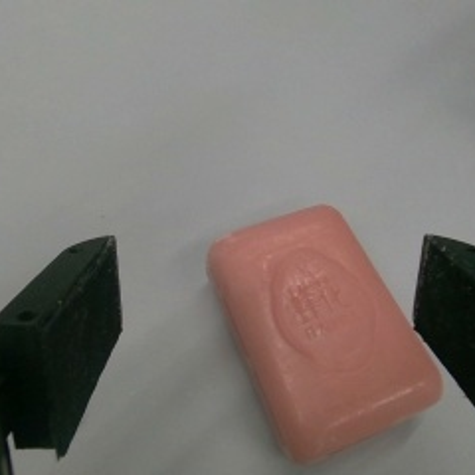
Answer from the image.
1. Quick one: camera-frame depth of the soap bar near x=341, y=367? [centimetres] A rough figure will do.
It's 13 centimetres away.
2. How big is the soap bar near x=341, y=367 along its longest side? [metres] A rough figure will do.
0.07 metres or so.
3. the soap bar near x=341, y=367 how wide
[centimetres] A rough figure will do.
Around 5 centimetres across.
